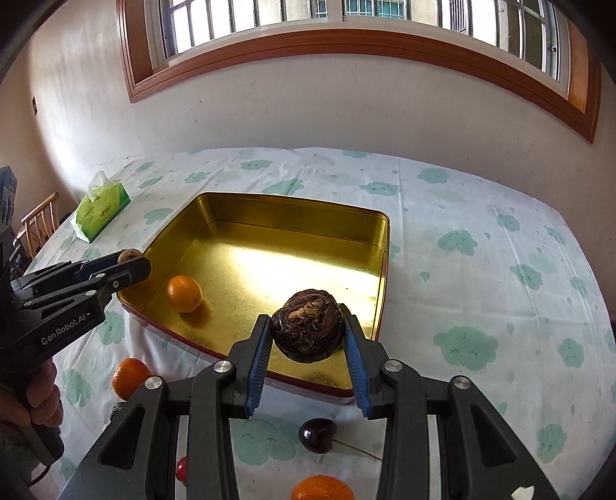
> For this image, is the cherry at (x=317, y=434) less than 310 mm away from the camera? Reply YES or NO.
YES
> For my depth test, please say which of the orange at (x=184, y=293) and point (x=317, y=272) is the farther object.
Point (x=317, y=272)
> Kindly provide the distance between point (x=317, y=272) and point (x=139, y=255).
Approx. 171 mm
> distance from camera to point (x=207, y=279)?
Approx. 248 mm
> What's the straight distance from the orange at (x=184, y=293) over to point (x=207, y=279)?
Approx. 49 mm
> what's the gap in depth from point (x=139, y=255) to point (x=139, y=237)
Approx. 157 mm
